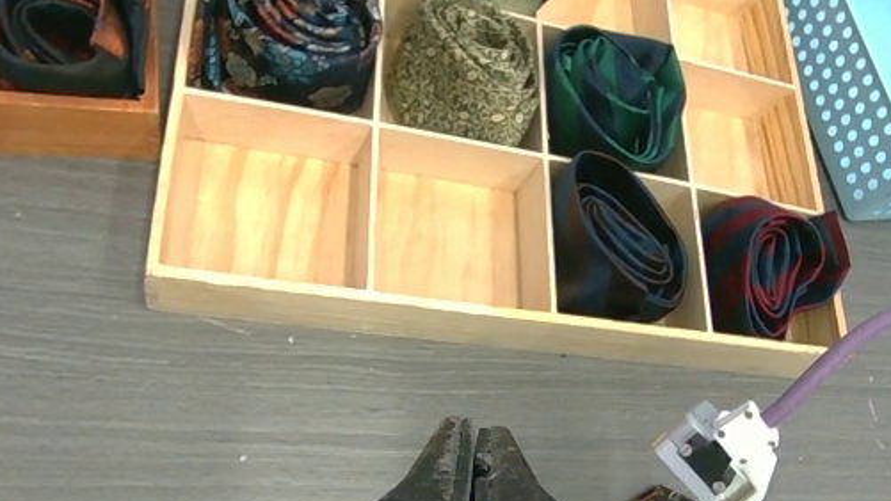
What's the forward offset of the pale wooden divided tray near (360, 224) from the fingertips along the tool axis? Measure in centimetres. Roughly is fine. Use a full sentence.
Along the tool axis, the pale wooden divided tray near (360, 224) sits beyond the tool tip by 27 cm.

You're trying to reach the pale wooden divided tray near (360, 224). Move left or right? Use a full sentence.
With respect to the fingers, the pale wooden divided tray near (360, 224) is located on the left.

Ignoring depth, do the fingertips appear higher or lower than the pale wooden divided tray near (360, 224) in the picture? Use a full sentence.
The fingertips are lower in the picture.

